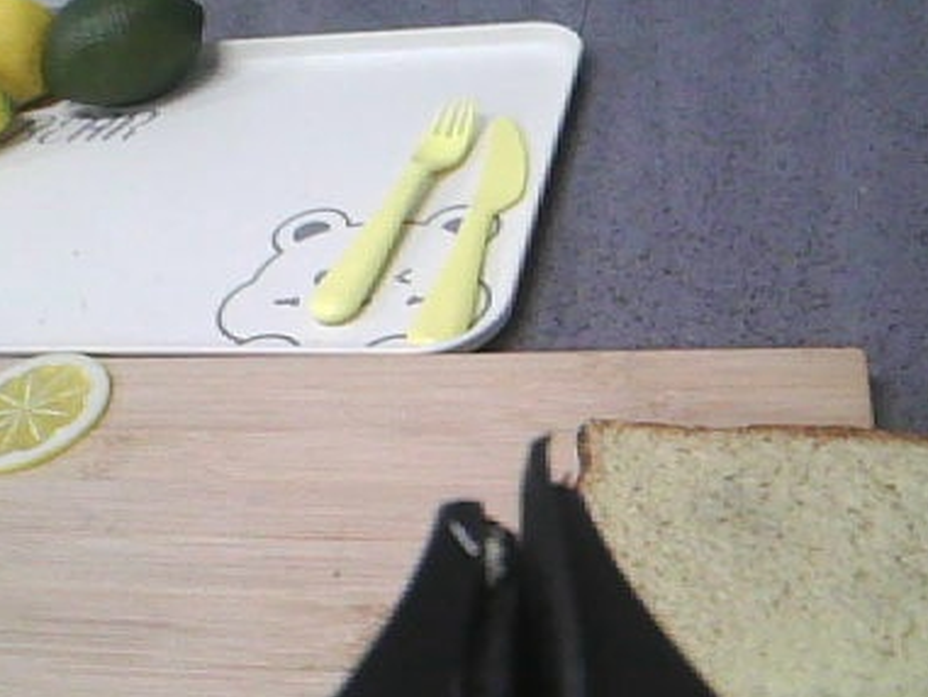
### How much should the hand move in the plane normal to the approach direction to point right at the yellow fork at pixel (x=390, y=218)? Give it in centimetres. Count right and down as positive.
[-4.9, 9.4]

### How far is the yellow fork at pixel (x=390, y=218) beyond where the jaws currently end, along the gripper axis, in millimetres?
393

